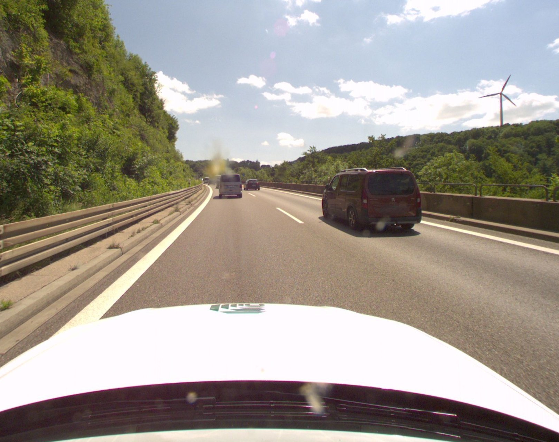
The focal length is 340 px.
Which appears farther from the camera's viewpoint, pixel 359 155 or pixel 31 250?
pixel 359 155

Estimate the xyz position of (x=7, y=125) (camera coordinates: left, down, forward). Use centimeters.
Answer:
(749, -254, 803)

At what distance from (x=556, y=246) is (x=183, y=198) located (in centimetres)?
1745

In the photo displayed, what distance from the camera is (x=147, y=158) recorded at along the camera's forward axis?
1769 cm

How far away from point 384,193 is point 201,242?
4499 mm

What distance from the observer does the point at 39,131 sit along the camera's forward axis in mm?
9084

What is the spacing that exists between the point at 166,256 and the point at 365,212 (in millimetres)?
5442

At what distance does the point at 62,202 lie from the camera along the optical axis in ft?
27.9

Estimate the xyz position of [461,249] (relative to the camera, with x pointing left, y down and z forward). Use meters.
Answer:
(-3.61, 0.52, 7.60)

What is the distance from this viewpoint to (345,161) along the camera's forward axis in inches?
1911

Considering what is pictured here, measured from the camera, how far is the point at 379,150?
143 ft

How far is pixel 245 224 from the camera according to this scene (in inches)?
445

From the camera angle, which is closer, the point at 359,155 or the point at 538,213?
the point at 538,213

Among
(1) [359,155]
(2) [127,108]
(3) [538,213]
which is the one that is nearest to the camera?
(3) [538,213]

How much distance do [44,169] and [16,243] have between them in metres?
4.83

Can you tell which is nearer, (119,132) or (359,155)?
(119,132)

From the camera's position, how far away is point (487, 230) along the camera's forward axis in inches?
400

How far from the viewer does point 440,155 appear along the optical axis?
37038 millimetres

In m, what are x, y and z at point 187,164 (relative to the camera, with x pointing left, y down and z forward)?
(17.86, -10.52, 61.88)

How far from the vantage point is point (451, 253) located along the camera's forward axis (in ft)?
24.0

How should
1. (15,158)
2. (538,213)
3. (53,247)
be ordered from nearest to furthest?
(53,247) < (15,158) < (538,213)

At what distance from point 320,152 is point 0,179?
5629cm

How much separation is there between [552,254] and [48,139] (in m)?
12.2
